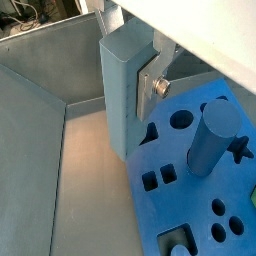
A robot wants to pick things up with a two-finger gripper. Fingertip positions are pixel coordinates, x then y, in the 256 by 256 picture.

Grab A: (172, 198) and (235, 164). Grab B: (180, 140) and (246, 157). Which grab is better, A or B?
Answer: B

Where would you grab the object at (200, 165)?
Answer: [[191, 119], [237, 152]]

